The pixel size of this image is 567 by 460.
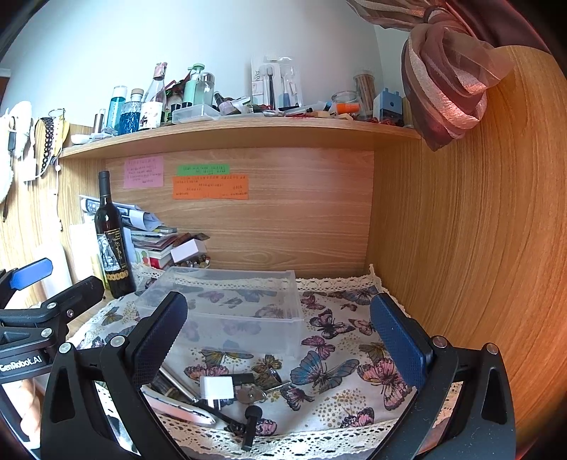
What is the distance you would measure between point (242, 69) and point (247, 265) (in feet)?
1.759

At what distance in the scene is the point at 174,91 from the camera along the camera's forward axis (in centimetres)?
40.4

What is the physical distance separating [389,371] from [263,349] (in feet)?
0.612

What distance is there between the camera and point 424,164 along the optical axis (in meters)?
0.285

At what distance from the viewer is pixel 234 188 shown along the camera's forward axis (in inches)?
20.57

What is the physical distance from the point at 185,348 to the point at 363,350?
10.58 inches

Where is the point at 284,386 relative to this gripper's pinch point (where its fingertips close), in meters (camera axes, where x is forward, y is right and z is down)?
(0.103, 0.006, 0.159)

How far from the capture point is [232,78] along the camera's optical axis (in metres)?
0.464

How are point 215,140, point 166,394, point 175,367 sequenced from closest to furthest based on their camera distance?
point 166,394 → point 175,367 → point 215,140

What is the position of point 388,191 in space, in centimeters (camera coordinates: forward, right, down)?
(42.6, 23.8, -9.2)

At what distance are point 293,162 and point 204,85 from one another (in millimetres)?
277

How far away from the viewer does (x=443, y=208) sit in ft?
0.802

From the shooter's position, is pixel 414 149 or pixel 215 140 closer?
pixel 414 149

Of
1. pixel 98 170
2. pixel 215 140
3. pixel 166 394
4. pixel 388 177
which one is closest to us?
pixel 166 394

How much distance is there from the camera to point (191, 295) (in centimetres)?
44.1

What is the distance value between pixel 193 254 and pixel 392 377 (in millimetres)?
472

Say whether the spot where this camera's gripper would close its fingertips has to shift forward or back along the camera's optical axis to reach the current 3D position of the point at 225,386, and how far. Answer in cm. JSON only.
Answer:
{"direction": "forward", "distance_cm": 6.7}

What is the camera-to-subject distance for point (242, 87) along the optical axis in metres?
0.472

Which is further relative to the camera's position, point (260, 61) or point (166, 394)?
point (260, 61)

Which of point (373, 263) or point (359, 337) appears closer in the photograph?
point (359, 337)

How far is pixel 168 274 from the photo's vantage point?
0.389 m

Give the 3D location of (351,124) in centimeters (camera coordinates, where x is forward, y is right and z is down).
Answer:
(28.3, 10.8, -16.3)

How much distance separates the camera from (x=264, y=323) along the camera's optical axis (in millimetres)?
271

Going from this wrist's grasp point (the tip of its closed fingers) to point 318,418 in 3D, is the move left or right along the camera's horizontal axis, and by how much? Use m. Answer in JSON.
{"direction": "right", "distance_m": 0.041}

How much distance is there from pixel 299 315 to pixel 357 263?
13.43 inches

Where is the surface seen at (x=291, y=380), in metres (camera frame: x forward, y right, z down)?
(0.243, 0.017, 0.193)

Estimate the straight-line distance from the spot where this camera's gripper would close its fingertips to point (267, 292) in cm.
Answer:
35.7
